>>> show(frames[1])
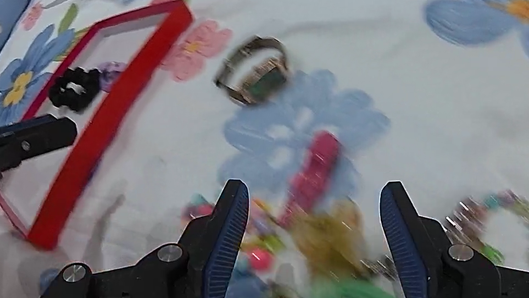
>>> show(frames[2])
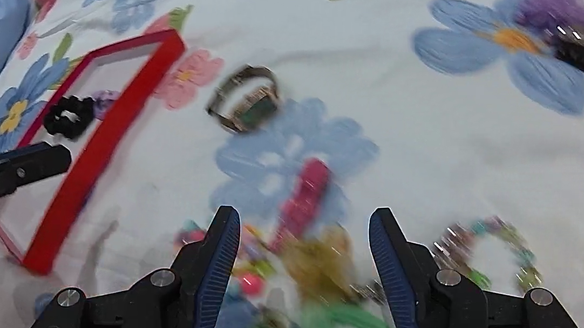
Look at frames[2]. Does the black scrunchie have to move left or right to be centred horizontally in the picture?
right
